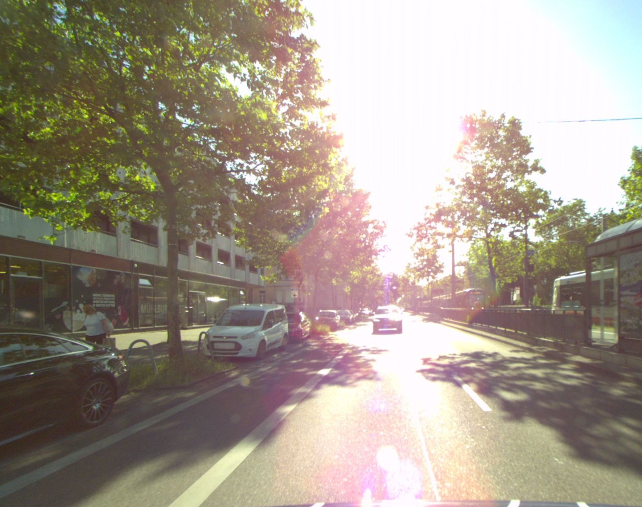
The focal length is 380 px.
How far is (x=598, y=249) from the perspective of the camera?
812 centimetres

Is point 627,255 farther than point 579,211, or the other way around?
point 579,211

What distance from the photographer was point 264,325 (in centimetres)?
1297

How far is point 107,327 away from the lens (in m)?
11.1

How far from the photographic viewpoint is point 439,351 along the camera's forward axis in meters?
13.1

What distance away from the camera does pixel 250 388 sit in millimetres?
8434

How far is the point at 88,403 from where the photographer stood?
5.76 meters

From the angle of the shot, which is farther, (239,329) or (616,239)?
(239,329)

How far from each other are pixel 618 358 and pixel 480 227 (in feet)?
37.2

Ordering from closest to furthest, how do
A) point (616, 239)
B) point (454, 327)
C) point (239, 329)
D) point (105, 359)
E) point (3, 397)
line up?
1. point (3, 397)
2. point (105, 359)
3. point (616, 239)
4. point (239, 329)
5. point (454, 327)

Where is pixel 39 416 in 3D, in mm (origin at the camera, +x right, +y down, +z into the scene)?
(-3172, 1909, 4790)

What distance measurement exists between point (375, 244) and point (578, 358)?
17.0 meters

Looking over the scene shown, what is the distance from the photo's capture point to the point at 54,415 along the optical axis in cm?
499

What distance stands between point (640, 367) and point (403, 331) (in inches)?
711

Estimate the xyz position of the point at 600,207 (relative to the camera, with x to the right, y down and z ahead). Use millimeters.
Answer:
(38730, -6734, 48110)

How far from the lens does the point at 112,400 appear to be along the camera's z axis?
5.94 m

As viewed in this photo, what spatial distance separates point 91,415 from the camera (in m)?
5.60

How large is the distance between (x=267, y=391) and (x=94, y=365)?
129 inches

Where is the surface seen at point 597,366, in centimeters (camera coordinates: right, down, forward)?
(644, 255, 762)

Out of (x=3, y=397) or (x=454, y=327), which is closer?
(x=3, y=397)

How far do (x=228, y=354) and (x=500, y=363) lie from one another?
315 inches

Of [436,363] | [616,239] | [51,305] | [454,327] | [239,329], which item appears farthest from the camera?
[454,327]

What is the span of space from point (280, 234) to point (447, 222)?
9.33 meters
